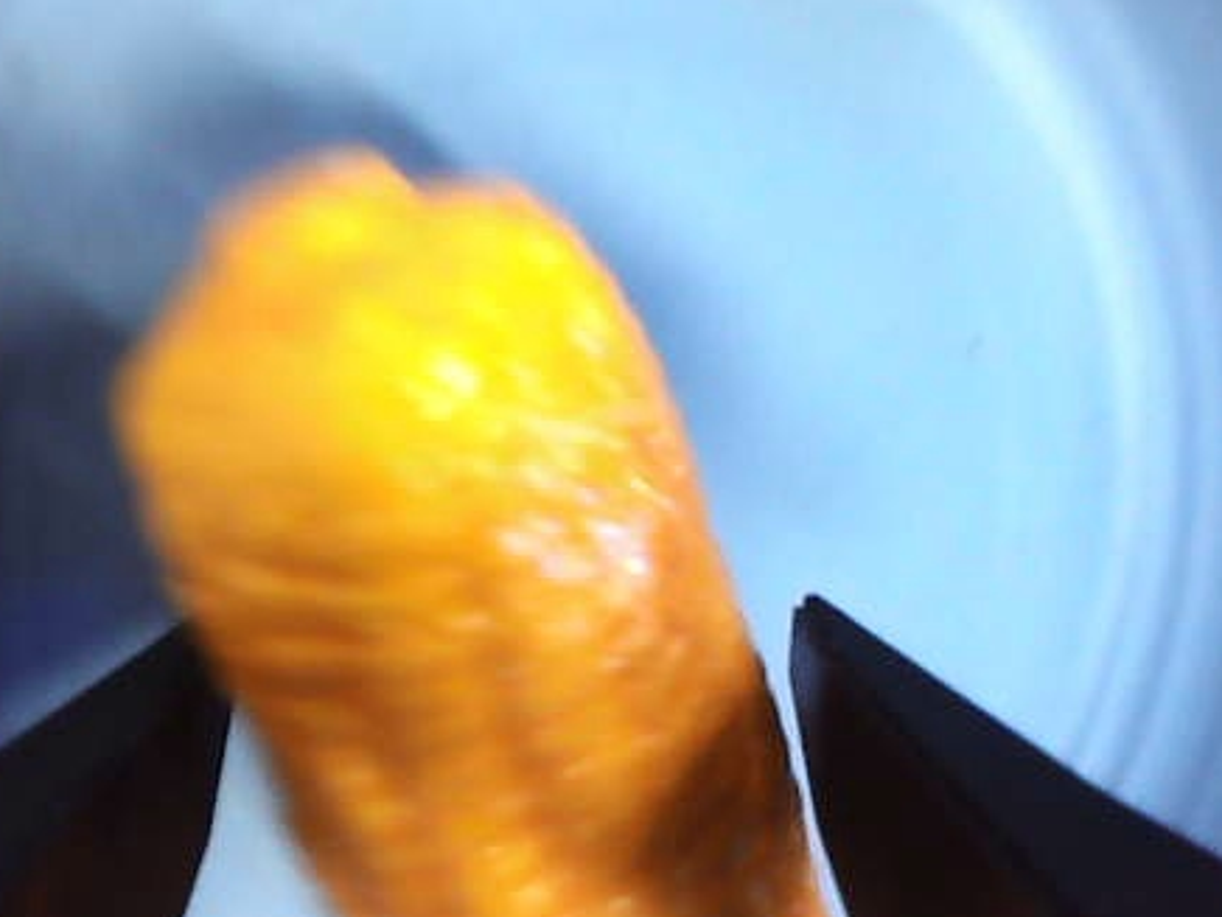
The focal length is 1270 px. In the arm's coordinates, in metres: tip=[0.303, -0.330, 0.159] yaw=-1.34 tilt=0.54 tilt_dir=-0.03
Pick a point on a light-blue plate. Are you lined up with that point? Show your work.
Light-blue plate: at (1001, 276)
Where the gripper would land: (527, 638)
Gap right in the picture ~ 0.084 m
Gap up in the picture ~ 0.050 m
Picture right, in the arm's axes = (cos(yaw), sin(yaw)) = (cos(-1.34), sin(-1.34)) = (0.229, -0.973)
Picture up, in the arm's axes = (-sin(yaw), cos(yaw)) = (0.973, 0.229)
Move = gap right * picture right + gap up * picture up = 0.084 * (0.229, -0.973) + 0.050 * (0.973, 0.229) = (0.068, -0.070) m
Goal = tip + move = (0.303, -0.330) + (0.068, -0.070) = (0.371, -0.400) m
Length of the move = sqrt(0.068**2 + (-0.070)**2) = 0.098 m
Lined up (within 0.02 m)? 0.098 >= 0.02, so no
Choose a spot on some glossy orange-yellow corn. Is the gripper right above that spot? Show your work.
Glossy orange-yellow corn: at (438, 556)
Where the gripper would land: (527, 638)
Gap right in the picture ~ -0.010 m
Gap up in the picture ~ 0.009 m
Picture right, in the arm's axes = (cos(yaw), sin(yaw)) = (cos(-1.34), sin(-1.34)) = (0.229, -0.973)
Picture up, in the arm's axes = (-sin(yaw), cos(yaw)) = (0.973, 0.229)
Move = gap right * picture right + gap up * picture up = -0.010 * (0.229, -0.973) + 0.009 * (0.973, 0.229) = (0.006, 0.012) m
Goal = tip + move = (0.303, -0.330) + (0.006, 0.012) = (0.309, -0.318) m
Length of the move = sqrt(0.006**2 + 0.012**2) = 0.013 m
Lined up (within 0.02 m)? 0.013 < 0.02, so yes
